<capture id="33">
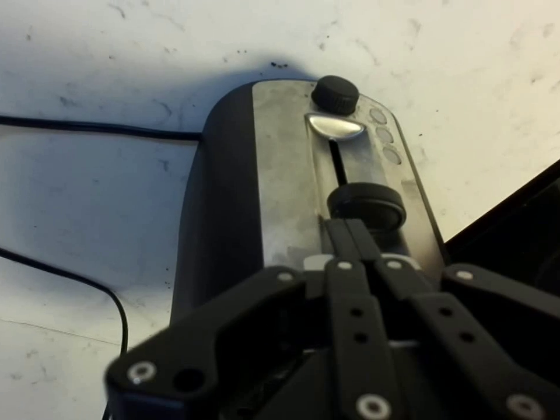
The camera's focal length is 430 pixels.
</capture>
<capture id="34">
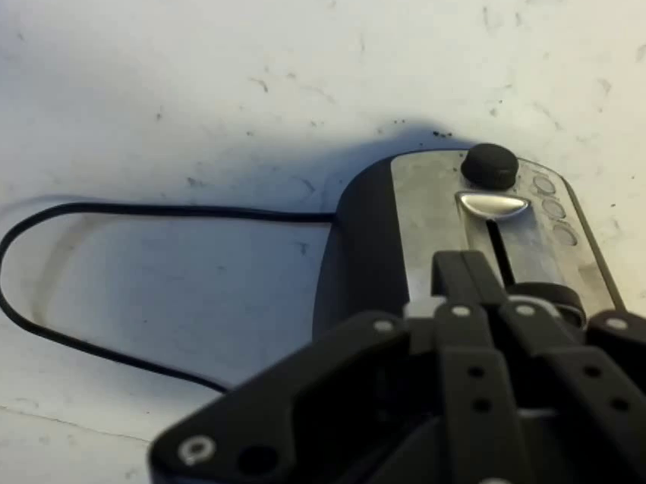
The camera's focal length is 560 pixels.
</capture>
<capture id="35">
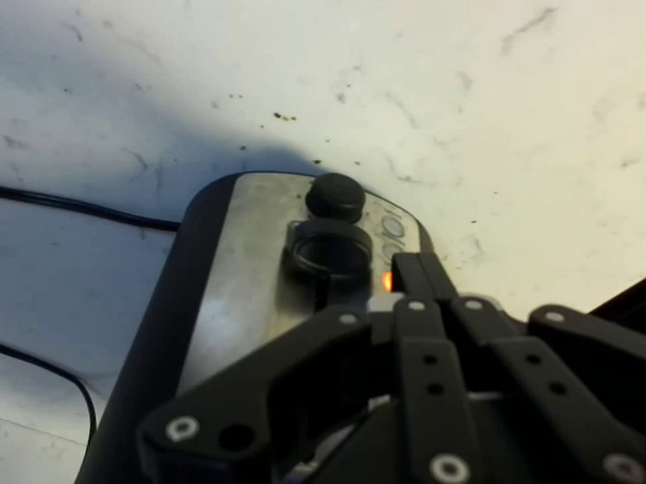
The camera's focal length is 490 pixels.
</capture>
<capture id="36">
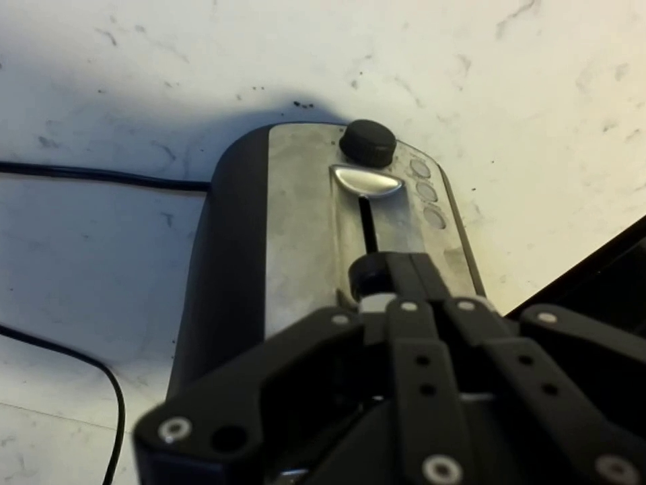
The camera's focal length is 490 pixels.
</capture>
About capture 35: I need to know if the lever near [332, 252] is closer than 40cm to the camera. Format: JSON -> {"answer": true}
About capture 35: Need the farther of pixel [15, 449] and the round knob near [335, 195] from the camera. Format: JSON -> {"answer": "pixel [15, 449]"}
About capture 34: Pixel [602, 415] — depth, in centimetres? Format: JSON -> {"answer_cm": 8.2}
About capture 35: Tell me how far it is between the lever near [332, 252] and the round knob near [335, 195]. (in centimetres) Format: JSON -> {"answer_cm": 3.3}
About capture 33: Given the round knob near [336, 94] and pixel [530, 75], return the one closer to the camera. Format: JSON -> {"answer": "round knob near [336, 94]"}
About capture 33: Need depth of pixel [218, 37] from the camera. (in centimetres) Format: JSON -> {"answer_cm": 27.7}
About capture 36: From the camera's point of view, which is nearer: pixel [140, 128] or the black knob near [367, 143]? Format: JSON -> {"answer": "black knob near [367, 143]"}
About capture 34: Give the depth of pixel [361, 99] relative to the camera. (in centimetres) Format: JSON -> {"answer_cm": 30.8}
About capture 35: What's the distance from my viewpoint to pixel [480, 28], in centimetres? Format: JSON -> {"answer_cm": 22.3}
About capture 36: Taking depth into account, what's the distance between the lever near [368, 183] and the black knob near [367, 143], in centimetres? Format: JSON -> {"answer_cm": 2.2}
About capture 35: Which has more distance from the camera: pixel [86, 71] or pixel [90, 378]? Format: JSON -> {"answer": "pixel [90, 378]"}
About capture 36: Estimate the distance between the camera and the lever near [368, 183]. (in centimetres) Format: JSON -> {"answer_cm": 23.9}
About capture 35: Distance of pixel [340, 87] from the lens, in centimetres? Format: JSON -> {"answer_cm": 24.5}
